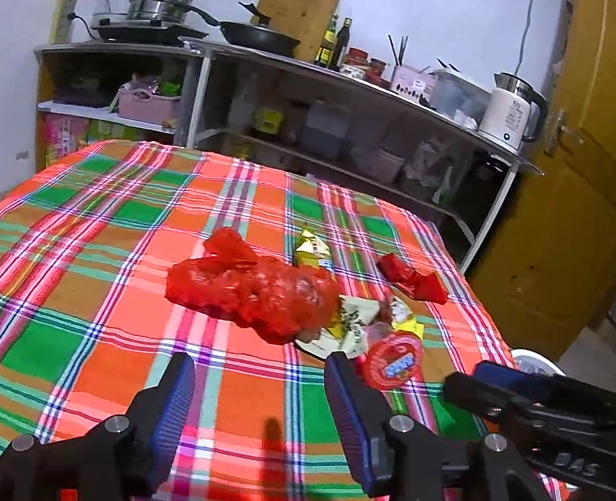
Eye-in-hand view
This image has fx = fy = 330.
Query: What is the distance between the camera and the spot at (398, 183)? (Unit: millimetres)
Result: Depth: 1256 mm.
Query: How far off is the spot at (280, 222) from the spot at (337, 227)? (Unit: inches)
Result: Approximately 3.3 in.
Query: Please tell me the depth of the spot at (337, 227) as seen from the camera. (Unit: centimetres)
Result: Around 42.9 cm.
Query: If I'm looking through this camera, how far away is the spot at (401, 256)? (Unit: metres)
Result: The depth is 0.421 m.
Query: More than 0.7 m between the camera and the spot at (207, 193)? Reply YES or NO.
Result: NO
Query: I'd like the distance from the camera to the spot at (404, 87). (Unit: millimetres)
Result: Somewhere near 976 mm.
